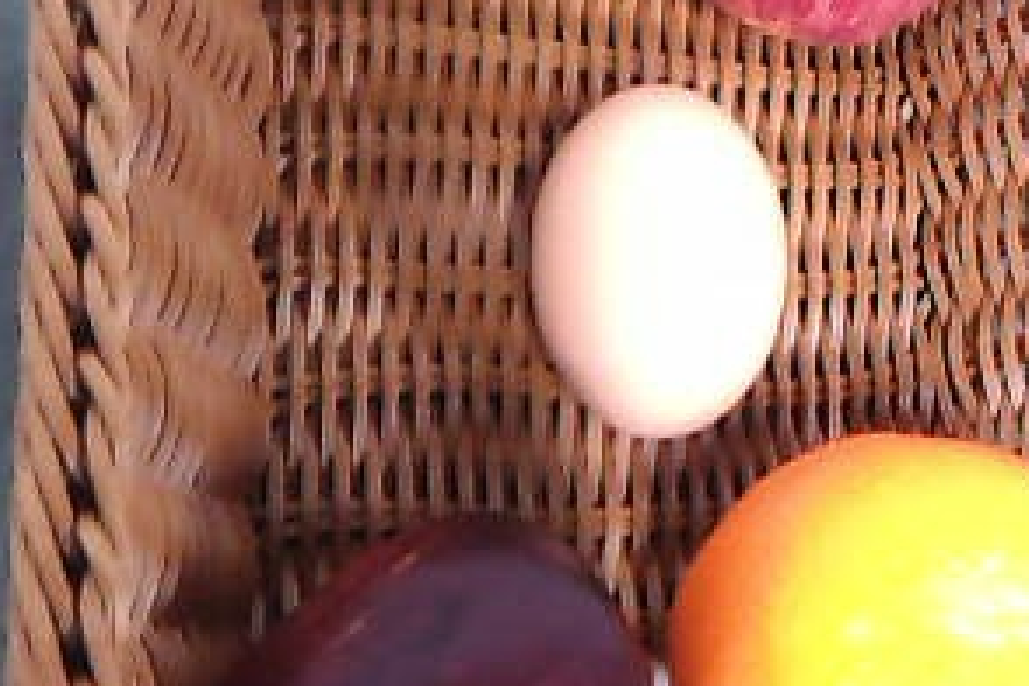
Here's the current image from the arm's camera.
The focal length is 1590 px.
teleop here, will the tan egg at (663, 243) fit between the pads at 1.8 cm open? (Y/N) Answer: N
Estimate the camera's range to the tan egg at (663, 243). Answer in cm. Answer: 26 cm
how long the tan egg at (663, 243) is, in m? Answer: 0.06 m
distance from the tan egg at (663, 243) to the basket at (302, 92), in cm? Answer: 8 cm
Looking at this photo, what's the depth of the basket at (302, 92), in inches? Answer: 11 in
